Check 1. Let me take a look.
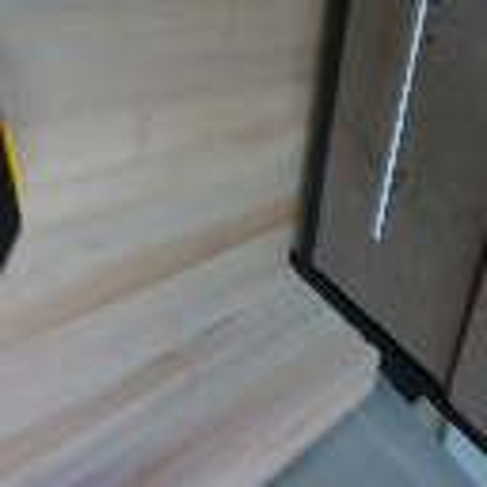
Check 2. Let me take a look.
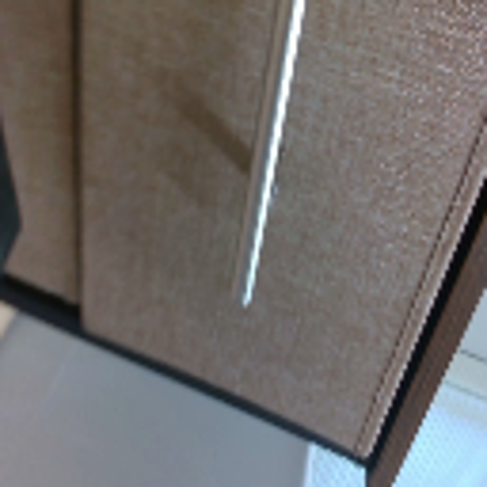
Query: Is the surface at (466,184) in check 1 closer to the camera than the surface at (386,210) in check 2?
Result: No
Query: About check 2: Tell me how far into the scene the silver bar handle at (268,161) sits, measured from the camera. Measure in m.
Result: 0.22 meters
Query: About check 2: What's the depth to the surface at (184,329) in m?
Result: 0.31 meters
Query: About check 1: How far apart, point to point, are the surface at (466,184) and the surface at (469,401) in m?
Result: 0.16 meters
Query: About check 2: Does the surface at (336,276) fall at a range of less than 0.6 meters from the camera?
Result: Yes
